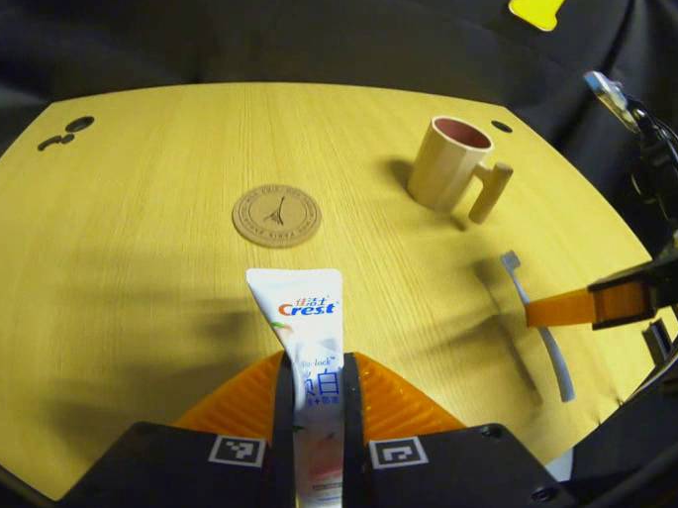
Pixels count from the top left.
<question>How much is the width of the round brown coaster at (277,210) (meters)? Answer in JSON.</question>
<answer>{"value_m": 0.090}</answer>
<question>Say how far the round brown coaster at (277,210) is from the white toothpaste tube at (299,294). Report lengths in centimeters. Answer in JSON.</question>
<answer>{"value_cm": 20.4}</answer>
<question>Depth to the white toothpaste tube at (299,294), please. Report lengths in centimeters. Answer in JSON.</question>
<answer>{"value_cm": 13.2}</answer>
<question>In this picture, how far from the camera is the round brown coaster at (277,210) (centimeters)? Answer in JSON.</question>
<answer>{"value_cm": 32.7}</answer>
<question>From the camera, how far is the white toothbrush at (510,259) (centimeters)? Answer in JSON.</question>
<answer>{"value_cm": 32.2}</answer>
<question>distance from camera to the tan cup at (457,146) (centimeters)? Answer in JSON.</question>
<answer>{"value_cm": 29.8}</answer>
